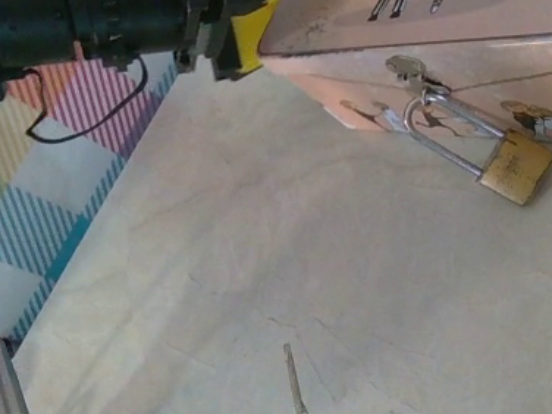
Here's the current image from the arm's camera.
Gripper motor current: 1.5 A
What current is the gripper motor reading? 1.5 A
How far into the scene is the spot at pixel <50, 166>, counting from the camera? Somewhere near 68.3 centimeters.
How far does the camera sit from the spot at pixel <445, 200>? Somewhere near 31.2 centimeters.
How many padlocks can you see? Just one
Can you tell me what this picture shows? A brass padlock hangs from the latch of a pinkish box on a pale surface, with part of a black and yellow device at the top and colourful striped fabric at the left.
Tell me how far into the scene the padlock located at <517, 166> sits, measured from the camera. The padlock located at <517, 166> sits about 26.9 centimeters away.
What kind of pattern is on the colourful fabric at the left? Striped diamond-like patches
